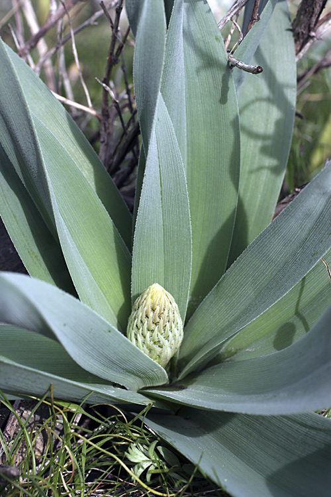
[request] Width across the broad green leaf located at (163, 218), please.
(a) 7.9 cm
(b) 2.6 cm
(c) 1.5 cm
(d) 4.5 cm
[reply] d
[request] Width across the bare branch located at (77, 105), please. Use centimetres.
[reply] 0.6 cm
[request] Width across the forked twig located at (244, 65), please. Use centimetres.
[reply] 0.6 cm
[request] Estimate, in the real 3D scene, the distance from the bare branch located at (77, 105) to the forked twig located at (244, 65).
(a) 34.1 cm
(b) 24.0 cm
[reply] b
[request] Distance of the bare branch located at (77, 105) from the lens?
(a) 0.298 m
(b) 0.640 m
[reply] b
